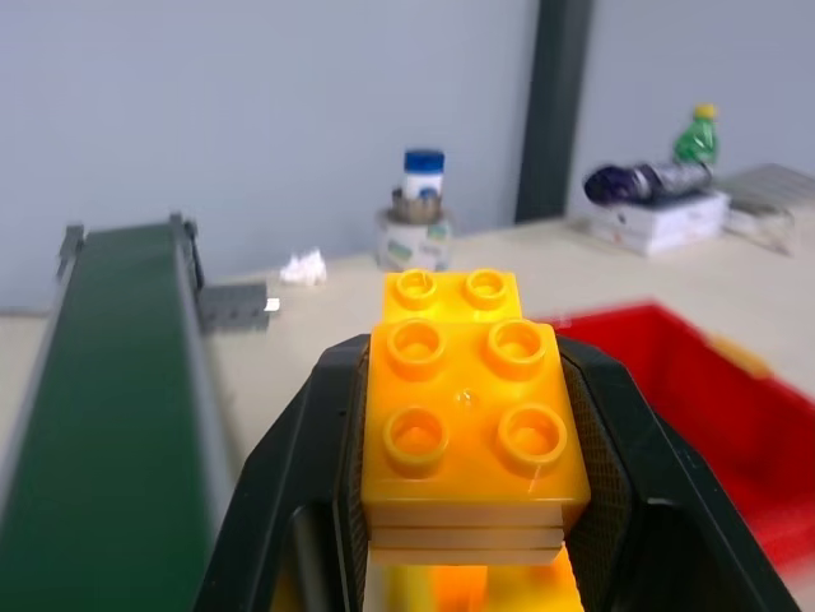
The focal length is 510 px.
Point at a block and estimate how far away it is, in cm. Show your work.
Pixel: (481, 296)
Edge pixels: (383, 295), (517, 295)
Span in pixels = 517 - 383 = 134 px
Physical span ≈ 2.8 cm
Distance from the camera = focal length * physical span / span in pixels = 510 * 2.8 / 134 = 10.7 cm
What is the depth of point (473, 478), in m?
0.07
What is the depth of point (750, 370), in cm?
28.1
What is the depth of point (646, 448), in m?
0.06
